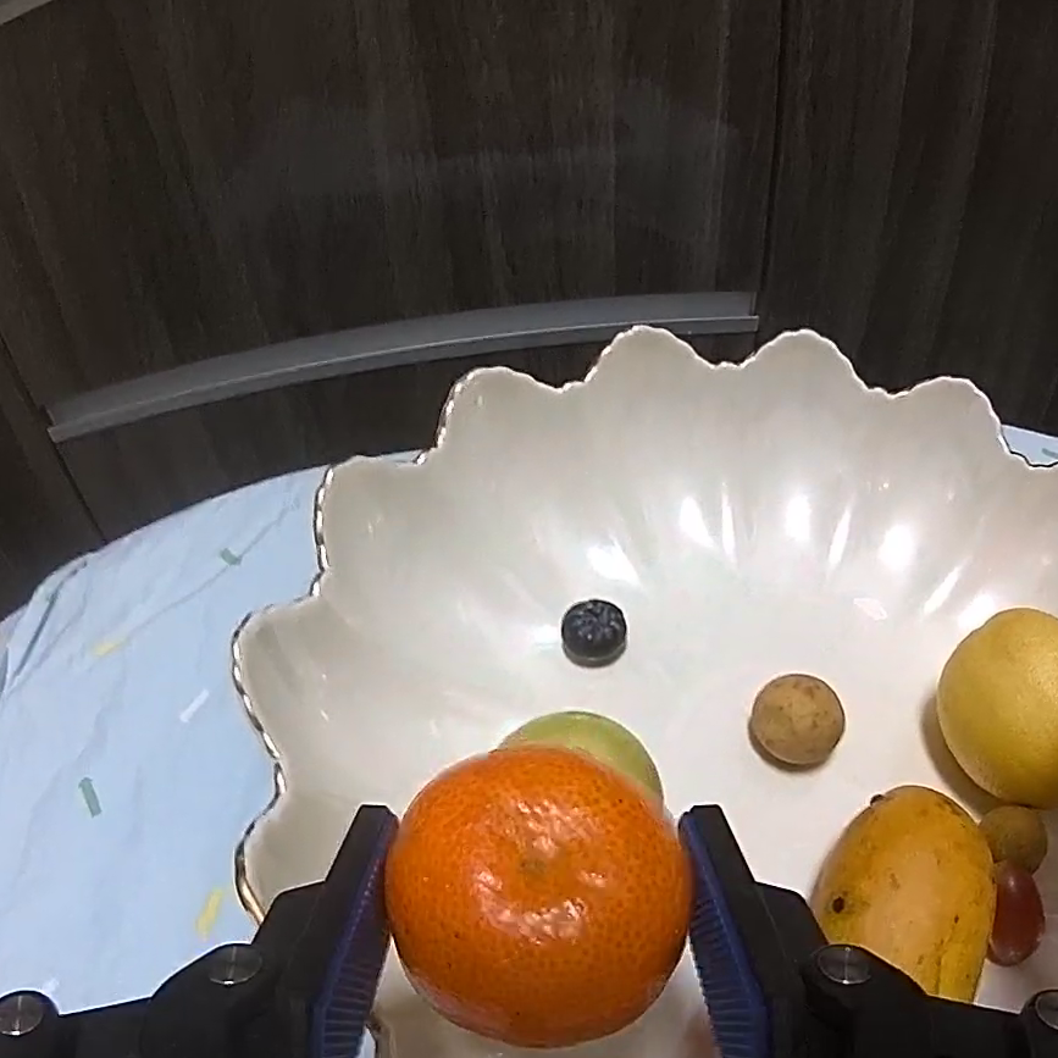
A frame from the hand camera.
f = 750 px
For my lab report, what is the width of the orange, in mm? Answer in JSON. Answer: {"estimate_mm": 42}
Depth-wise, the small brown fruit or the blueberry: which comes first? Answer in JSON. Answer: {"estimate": "small brown fruit"}
